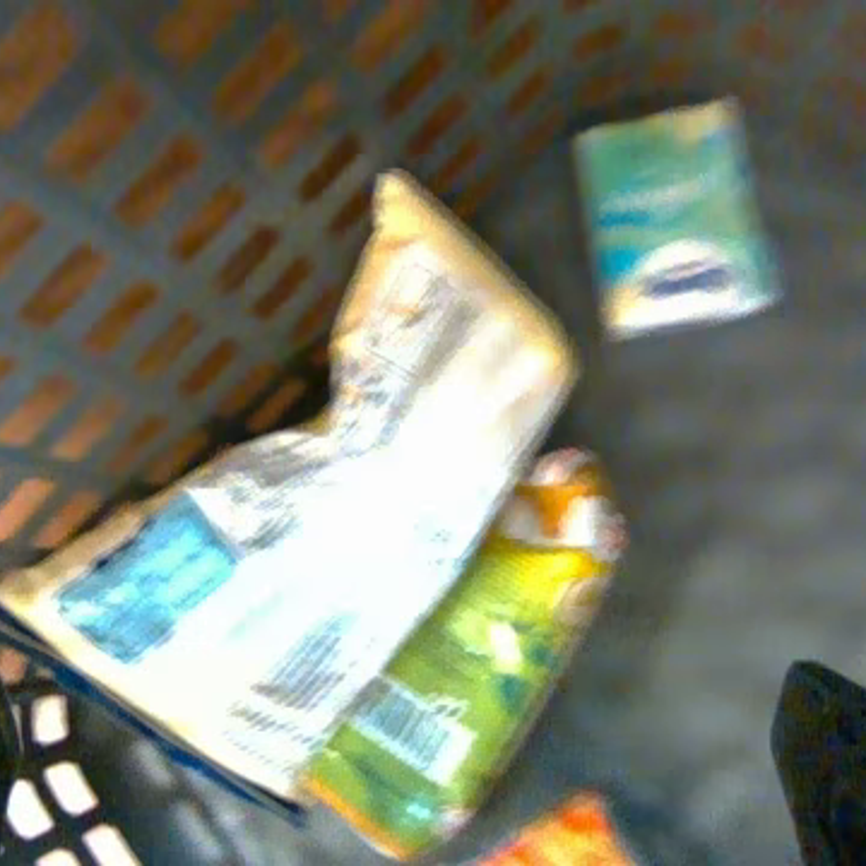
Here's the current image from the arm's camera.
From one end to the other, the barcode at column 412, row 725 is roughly 3 cm.
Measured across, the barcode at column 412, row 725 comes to 2 cm.
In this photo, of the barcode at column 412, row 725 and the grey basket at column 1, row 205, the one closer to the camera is the grey basket.
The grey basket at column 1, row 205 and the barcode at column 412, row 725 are 18 cm apart.
